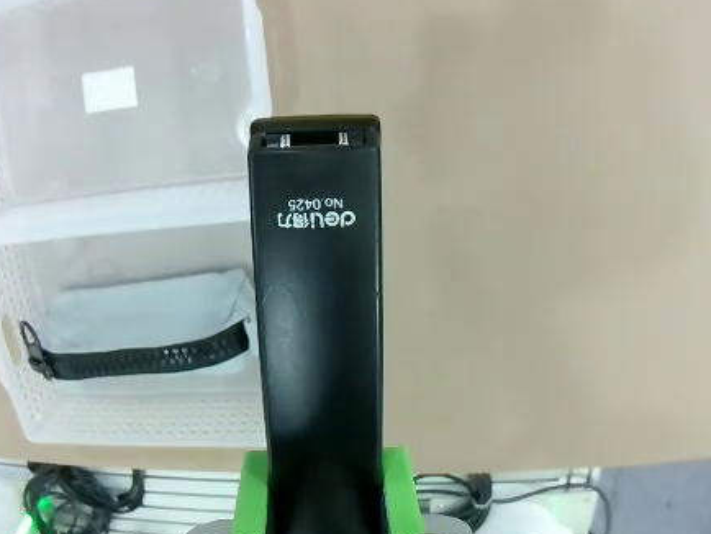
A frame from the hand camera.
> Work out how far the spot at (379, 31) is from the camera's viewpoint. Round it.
18 in.
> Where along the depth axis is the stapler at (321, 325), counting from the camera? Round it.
5 in.
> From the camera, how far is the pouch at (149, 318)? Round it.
20 in.
